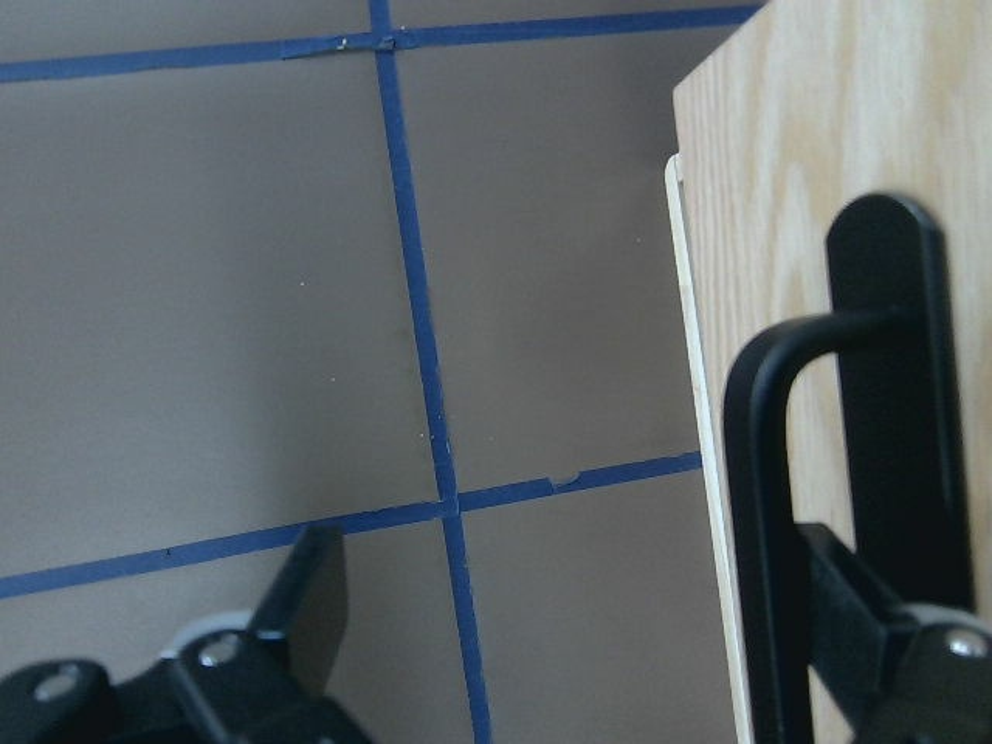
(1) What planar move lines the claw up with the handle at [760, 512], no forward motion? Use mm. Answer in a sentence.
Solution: You'd go 37 millimetres to the right and 15 millimetres up.
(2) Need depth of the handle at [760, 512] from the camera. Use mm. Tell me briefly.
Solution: Roughly 138 millimetres from the viewpoint.
